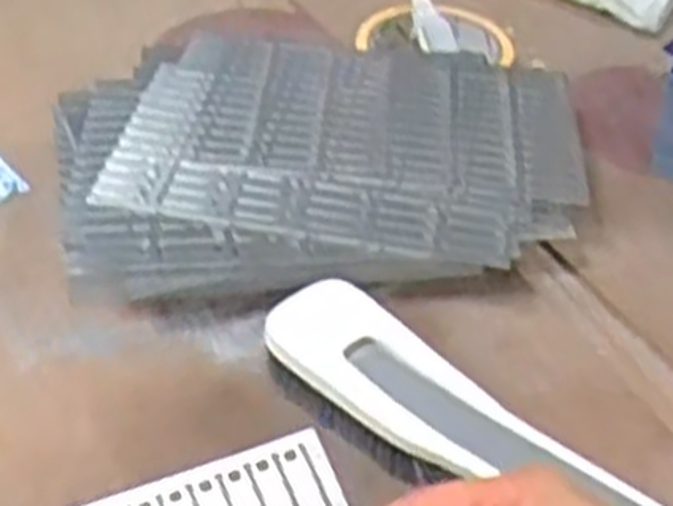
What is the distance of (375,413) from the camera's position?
0.45 metres

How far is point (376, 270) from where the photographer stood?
0.52 m

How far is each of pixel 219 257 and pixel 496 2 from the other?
0.37 m

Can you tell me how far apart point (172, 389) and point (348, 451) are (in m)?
0.08

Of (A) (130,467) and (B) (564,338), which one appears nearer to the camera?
(A) (130,467)

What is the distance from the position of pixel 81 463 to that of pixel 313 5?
0.41m

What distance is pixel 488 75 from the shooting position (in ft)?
2.10

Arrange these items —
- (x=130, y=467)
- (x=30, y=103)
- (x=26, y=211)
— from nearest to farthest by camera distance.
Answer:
1. (x=130, y=467)
2. (x=26, y=211)
3. (x=30, y=103)

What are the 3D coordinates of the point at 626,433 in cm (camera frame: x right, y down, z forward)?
(12.5, 7.8, 48.5)

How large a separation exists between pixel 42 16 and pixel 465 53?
261 mm

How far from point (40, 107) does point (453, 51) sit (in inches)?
9.26

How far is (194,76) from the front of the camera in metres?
0.61

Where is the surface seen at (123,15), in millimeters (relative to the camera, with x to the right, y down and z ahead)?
(-131, -147, 724)

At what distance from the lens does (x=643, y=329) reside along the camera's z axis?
0.54 m

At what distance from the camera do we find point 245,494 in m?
0.38

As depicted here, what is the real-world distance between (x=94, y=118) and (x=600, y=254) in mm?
264

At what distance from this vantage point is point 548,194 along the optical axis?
549mm

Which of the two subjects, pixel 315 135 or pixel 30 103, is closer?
pixel 315 135

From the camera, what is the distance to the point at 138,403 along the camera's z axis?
48.1cm

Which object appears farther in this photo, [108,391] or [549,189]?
[549,189]

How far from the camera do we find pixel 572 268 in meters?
0.56

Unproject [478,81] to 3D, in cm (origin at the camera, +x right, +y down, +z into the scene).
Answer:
(7.9, -9.5, 63.4)

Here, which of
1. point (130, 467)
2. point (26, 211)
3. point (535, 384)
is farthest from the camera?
point (26, 211)
